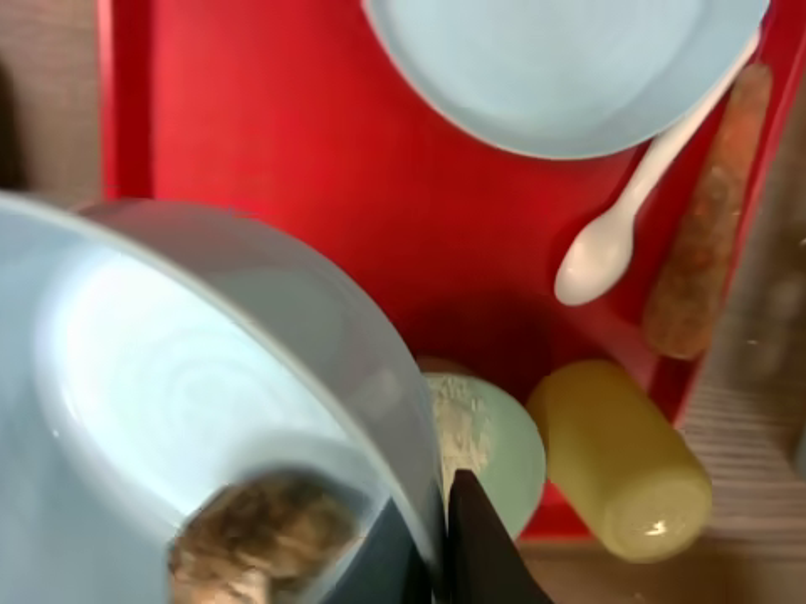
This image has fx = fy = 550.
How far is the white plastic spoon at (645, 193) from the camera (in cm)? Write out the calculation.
True span ≈ 15.2 cm
Endpoints: (564, 302), (757, 46)
Apparent span = √((757 − 564)² + (302 − 46)²) = 321 px
Depth = focal length × true span ÷ apparent span = 550 × 15.2 ÷ 321 = 26.0 cm
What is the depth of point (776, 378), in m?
0.338
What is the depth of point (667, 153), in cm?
26.6
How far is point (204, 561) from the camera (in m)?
0.115
